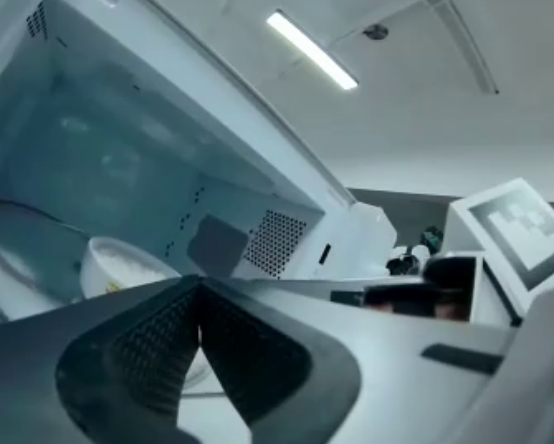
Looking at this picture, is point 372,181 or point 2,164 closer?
point 2,164

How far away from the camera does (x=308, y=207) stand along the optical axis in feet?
0.896

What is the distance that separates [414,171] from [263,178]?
3.347 m

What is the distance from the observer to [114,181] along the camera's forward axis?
1.053 feet

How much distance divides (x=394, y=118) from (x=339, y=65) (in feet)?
4.216

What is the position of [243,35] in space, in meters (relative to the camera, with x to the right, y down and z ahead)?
(-0.367, -2.979, 3.316)

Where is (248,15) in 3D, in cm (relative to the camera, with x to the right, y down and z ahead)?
(-22.3, -297.5, 287.6)

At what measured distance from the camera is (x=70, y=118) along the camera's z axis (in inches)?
9.56

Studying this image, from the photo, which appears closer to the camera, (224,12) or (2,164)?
(2,164)

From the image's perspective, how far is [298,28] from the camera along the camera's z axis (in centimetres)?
207.5

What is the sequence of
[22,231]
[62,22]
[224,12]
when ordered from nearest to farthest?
[62,22]
[22,231]
[224,12]

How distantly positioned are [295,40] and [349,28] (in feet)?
3.281

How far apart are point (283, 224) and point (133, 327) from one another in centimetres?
22.5

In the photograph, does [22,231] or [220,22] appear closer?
[22,231]

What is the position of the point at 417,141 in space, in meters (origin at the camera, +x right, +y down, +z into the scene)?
(1.845, -0.913, 3.104)

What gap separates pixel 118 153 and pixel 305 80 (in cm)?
409.1

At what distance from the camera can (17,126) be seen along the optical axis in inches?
7.03

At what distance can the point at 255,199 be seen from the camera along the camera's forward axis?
324 millimetres

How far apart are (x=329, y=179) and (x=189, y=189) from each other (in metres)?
0.258

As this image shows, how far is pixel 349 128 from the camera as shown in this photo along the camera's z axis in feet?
12.406

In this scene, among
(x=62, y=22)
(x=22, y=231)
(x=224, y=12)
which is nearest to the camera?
(x=62, y=22)

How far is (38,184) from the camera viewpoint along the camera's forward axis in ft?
0.781

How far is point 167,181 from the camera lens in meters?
0.382
